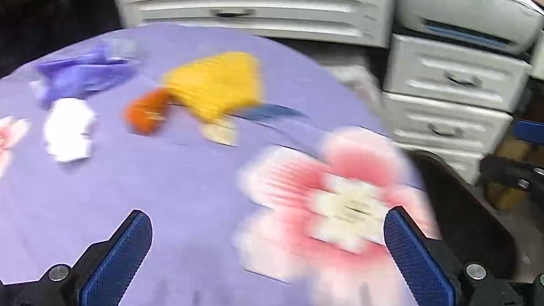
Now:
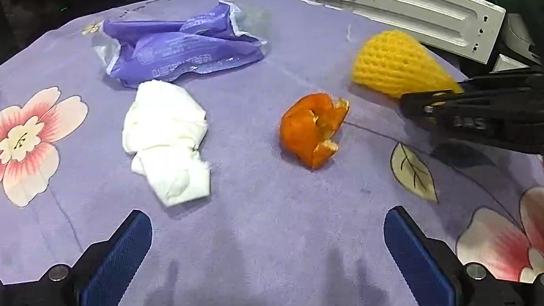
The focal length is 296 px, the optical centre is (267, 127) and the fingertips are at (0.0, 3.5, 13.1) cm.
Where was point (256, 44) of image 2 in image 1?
[129, 65]
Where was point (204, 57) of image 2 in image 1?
[95, 79]
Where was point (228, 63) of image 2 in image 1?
[113, 80]
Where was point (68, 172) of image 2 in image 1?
[17, 163]
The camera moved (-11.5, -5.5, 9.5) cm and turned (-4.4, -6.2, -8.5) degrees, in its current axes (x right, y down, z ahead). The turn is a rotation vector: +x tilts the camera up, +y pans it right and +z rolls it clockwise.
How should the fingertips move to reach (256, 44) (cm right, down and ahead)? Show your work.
Same point in image 1: (129, 65)
Lens distortion: too large to triangulate
Estimated depth ≈ 26.0 cm
Right of the camera ≈ -1.0 cm
Down from the camera ≈ -7.5 cm
From the fingertips = (right, down, depth) − fingertips = (-1.0, -7.5, 26.0) − (0.0, 3.5, 13.1) = (-1.0, -11.0, 12.9) cm
Would closing now pinch that exact spot? no
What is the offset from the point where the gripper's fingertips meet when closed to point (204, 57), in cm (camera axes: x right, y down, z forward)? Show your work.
Same point in image 1: (95, 79)
Lens distortion: too large to triangulate
Estimated depth ≈ 25.0 cm
Right of the camera ≈ -5.6 cm
Down from the camera ≈ -6.2 cm
From the fingertips = (right, down, depth) − fingertips = (-5.6, -6.2, 25.0) − (0.0, 3.5, 13.1) = (-5.6, -9.7, 11.9) cm
Would closing now pinch that exact spot? no
